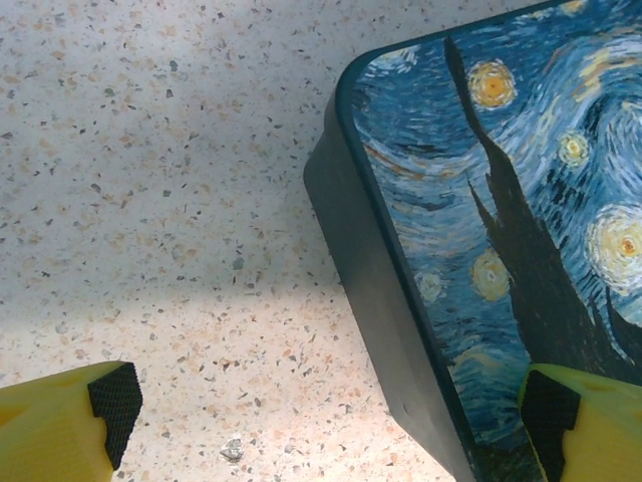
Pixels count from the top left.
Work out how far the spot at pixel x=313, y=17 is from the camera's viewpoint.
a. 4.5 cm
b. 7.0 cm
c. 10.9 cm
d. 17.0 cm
d. 17.0 cm

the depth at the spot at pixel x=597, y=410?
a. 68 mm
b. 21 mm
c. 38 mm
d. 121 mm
a. 68 mm

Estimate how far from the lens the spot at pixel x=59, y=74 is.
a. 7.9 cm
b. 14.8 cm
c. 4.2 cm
b. 14.8 cm

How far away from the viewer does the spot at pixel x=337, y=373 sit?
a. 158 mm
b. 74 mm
a. 158 mm

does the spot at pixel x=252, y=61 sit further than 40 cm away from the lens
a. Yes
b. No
b. No

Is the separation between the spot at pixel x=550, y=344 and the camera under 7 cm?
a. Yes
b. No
b. No

